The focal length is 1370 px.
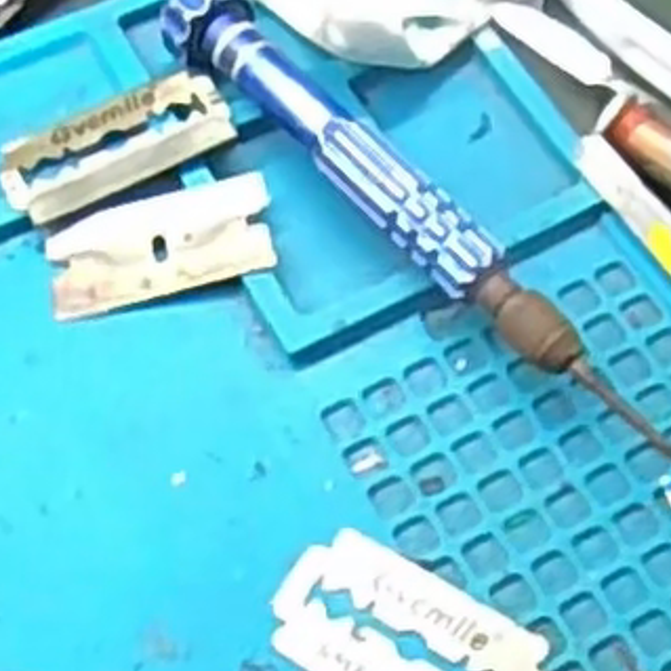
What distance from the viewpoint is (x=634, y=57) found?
264 millimetres

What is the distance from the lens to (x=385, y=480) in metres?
0.227

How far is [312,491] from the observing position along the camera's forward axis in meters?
0.226

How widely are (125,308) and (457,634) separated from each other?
80 millimetres

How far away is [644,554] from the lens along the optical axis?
22.0cm

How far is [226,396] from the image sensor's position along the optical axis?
23.4 cm

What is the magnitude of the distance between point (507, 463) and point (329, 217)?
0.057 m

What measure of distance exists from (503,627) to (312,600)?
30 millimetres

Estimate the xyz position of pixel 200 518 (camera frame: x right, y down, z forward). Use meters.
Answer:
(-0.021, 0.029, 0.225)

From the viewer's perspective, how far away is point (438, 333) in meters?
0.240

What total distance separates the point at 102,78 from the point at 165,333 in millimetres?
56

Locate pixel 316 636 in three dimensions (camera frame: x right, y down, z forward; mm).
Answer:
(-3, 46, 214)

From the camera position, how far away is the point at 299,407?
233mm

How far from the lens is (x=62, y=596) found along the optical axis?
0.720 ft

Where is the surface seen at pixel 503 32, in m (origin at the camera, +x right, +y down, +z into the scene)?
(0.033, -0.060, 0.267)

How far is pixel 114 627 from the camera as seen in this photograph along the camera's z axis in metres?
0.217

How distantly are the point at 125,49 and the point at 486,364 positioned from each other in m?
0.095

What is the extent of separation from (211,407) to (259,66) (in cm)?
6.5
